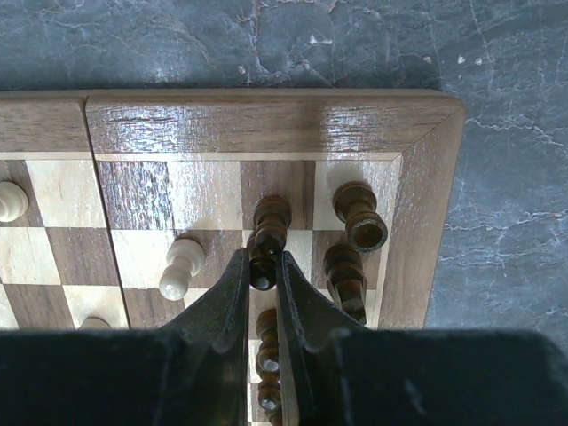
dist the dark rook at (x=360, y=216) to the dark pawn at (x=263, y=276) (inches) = 1.6
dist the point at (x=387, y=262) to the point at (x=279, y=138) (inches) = 2.9
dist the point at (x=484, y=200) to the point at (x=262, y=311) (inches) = 4.6
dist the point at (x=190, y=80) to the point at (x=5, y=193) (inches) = 3.5
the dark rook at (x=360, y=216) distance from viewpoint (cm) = 13.1
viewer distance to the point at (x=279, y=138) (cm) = 14.7
